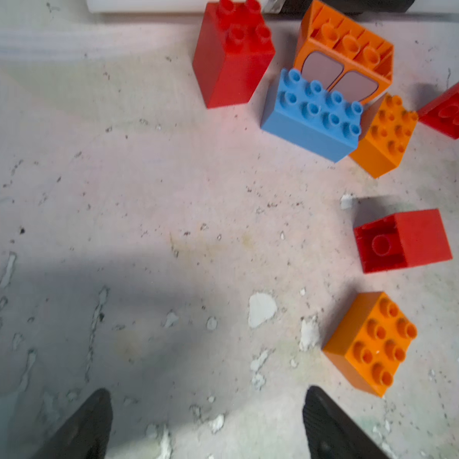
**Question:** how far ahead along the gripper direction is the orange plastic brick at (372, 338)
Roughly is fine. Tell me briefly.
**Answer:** Roughly 5 centimeters ahead of the tips.

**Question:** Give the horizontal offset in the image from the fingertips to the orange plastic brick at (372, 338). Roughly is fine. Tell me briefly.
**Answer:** My estimate is 9 centimeters right.

